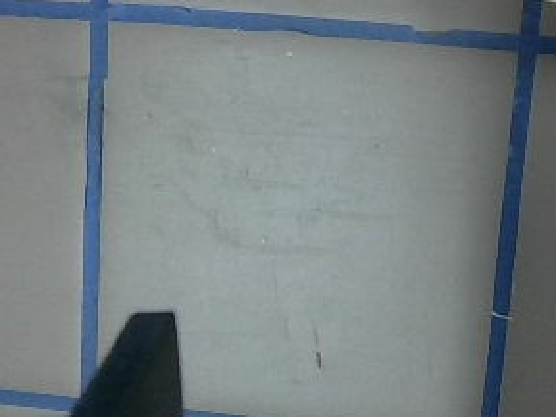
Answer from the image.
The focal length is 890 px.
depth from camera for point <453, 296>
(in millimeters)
494 millimeters

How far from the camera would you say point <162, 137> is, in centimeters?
50.4 centimeters

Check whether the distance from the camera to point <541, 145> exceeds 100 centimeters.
No

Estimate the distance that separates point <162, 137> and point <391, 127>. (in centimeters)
12.8 centimeters

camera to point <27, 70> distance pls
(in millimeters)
509 millimeters

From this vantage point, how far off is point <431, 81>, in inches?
18.7 inches

